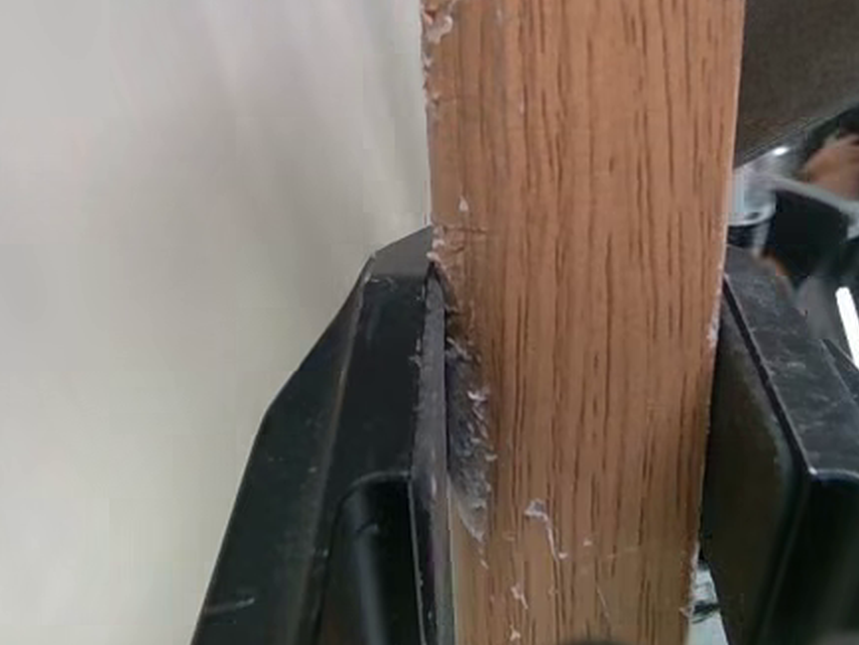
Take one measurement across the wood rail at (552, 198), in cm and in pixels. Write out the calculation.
Actual size: about 2.6 cm
Edges: (435, 198), (725, 198)
Size in the image = 725 - 435 = 290 px
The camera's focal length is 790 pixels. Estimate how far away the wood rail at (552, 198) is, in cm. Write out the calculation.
Distance = focal length * actual size / size in the image = 790 * 2.6 / 290 = 7.1 cm
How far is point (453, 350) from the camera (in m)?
0.077
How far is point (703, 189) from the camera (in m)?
0.067
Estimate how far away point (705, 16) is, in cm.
6.4
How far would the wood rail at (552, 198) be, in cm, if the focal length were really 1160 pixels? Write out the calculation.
Distance = focal length * actual size / size in the image = 1160 * 2.6 / 290 = 10.4 cm
